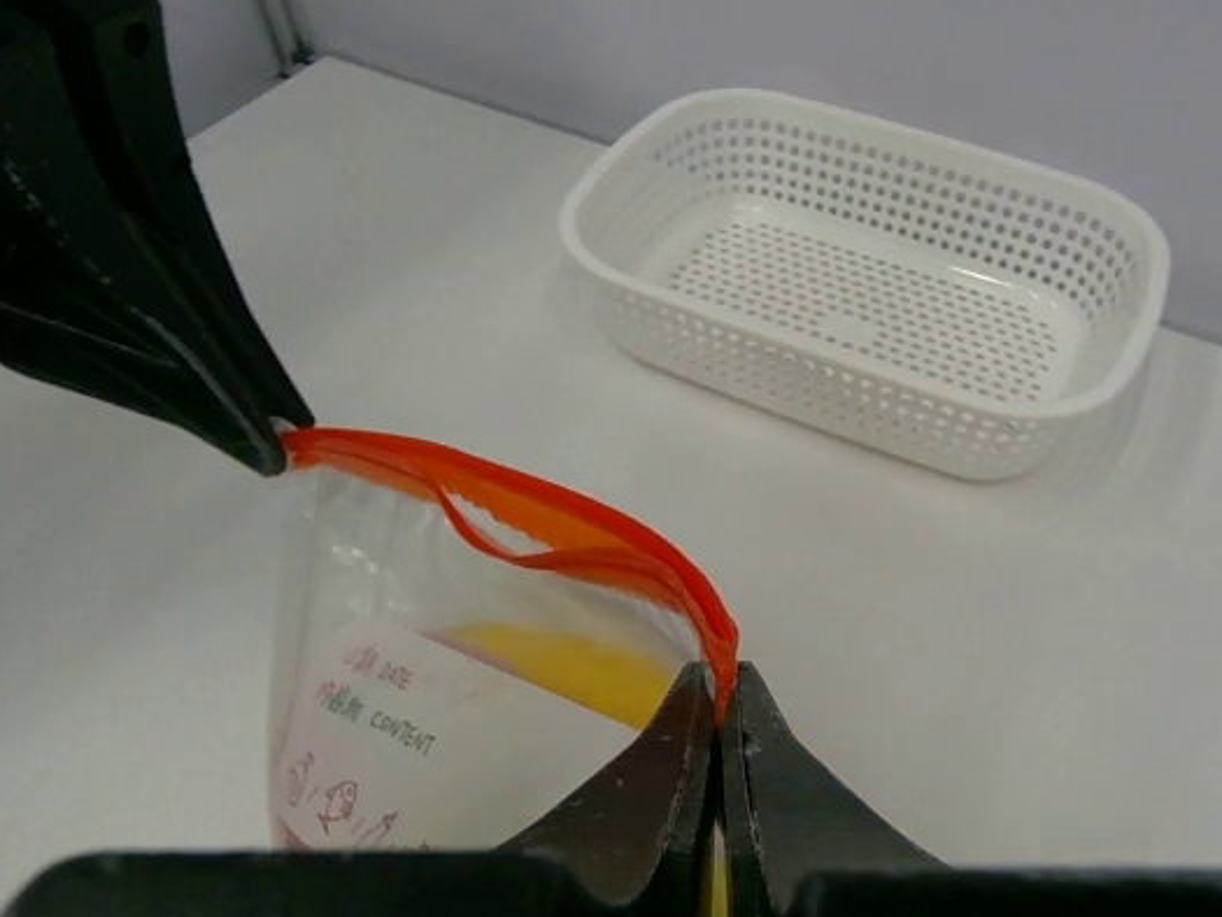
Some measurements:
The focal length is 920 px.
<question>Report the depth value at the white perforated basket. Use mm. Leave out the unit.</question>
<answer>651</answer>
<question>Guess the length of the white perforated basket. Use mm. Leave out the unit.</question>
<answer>353</answer>
